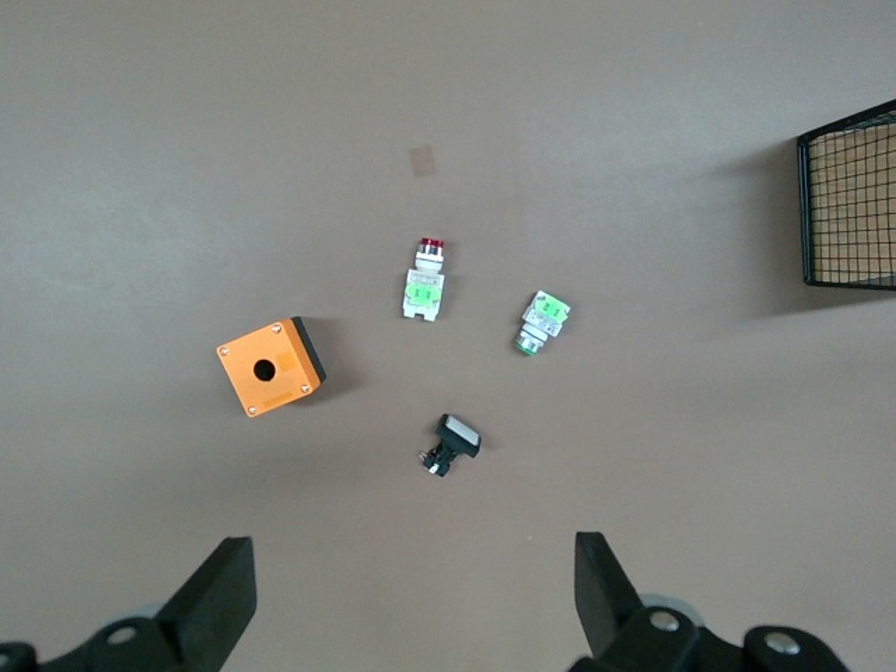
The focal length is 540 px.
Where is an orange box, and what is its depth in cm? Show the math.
Location: (272, 364)
Edges: (233, 383), (314, 348)
Span in the image = sqrt((314 - 233)**2 + (383 - 348)**2) = 88 px
Physical span ~ 8.6 cm
Depth = focal length * physical span / span in the image = 540 * 8.6 / 88 = 52.8 cm
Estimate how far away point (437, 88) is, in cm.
55.0
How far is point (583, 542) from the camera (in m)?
0.140
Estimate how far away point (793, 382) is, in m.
0.595
